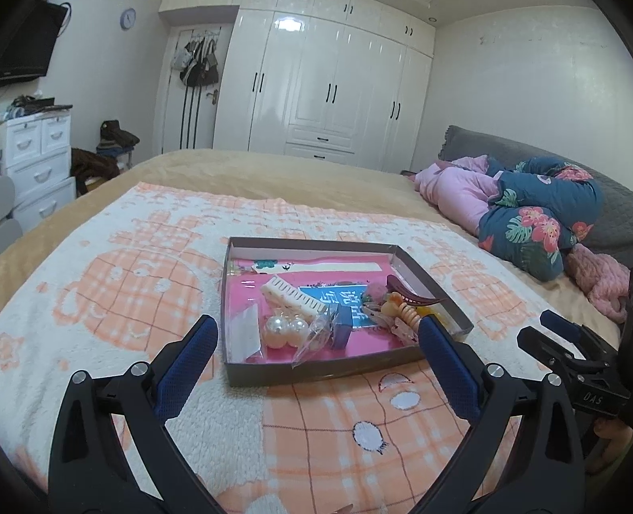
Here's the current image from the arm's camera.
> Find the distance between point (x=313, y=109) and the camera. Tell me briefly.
The depth of point (x=313, y=109) is 7.7 feet.
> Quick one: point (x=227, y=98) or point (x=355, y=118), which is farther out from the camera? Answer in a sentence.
Comparing how far point (x=355, y=118) and point (x=227, y=98) are from the camera, the farther is point (x=355, y=118).
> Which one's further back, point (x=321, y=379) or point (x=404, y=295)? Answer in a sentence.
Depth comparison of point (x=321, y=379) and point (x=404, y=295): the farther is point (x=404, y=295).
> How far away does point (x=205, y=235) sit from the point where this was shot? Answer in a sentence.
Relative to the camera, point (x=205, y=235) sits at a depth of 1.4 feet.
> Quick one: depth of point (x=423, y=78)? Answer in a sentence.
The distance between the camera and point (x=423, y=78) comes out to 7.5 feet.
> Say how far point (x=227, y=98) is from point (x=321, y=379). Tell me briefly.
Straight-line distance, point (x=227, y=98) to point (x=321, y=379): 9.0 feet.
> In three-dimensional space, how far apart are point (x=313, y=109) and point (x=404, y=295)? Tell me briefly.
From point (x=313, y=109) to point (x=404, y=295) it is 8.6 feet.
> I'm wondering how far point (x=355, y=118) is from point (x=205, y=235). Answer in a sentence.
Measured in 3D, the distance from point (x=205, y=235) to point (x=355, y=118) is 8.6 feet.
